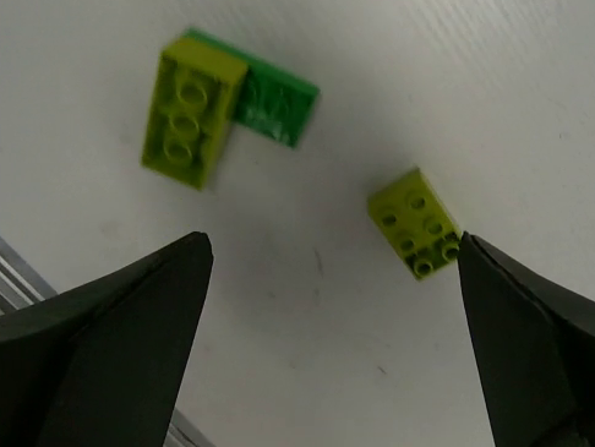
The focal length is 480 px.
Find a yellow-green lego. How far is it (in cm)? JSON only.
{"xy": [409, 213], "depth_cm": 23.2}
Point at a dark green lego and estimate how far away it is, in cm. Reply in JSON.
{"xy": [276, 99], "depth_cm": 22.2}
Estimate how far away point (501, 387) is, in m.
0.11
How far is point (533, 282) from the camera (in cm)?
10.3
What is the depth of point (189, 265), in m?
0.13
